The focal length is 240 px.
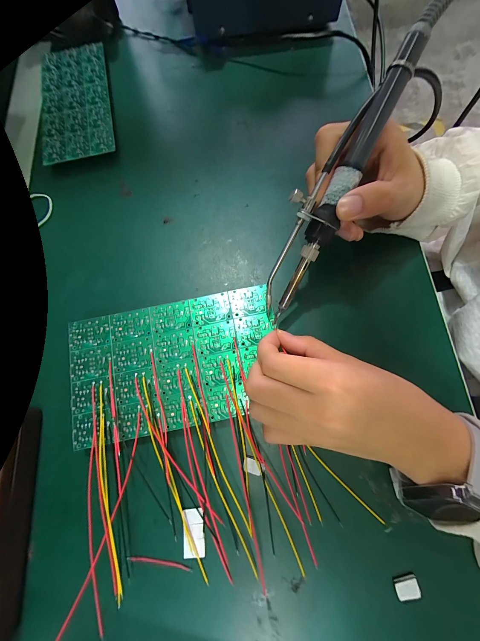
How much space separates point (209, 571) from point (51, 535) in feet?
0.40

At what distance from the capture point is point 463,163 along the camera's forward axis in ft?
0.61

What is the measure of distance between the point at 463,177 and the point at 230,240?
0.643 ft

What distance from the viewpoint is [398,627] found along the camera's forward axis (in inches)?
6.22

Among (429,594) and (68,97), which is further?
(68,97)

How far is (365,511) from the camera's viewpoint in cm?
17.5

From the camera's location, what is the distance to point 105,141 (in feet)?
0.84

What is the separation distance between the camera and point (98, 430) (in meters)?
0.18

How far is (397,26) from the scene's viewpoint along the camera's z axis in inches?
40.91

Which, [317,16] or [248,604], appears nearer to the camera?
[248,604]

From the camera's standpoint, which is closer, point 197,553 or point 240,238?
point 197,553

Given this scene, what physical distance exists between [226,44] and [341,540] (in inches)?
19.94

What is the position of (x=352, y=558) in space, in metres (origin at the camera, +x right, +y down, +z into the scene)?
(0.080, 0.169, 0.170)

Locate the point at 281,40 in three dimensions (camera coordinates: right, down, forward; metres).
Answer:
(0.048, -0.322, 0.275)

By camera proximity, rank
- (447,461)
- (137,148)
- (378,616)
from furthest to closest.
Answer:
(137,148) → (378,616) → (447,461)

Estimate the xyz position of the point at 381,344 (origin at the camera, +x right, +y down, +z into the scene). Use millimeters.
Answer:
(122, 21, 207)

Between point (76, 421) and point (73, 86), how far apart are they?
14.49 inches

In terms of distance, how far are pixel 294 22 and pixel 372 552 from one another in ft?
1.72

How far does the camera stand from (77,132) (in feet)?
0.86

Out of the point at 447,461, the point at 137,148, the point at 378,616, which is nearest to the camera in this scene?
the point at 447,461

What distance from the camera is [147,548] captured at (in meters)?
0.18

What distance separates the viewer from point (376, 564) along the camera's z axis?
0.17 metres

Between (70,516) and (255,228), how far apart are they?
0.951 feet
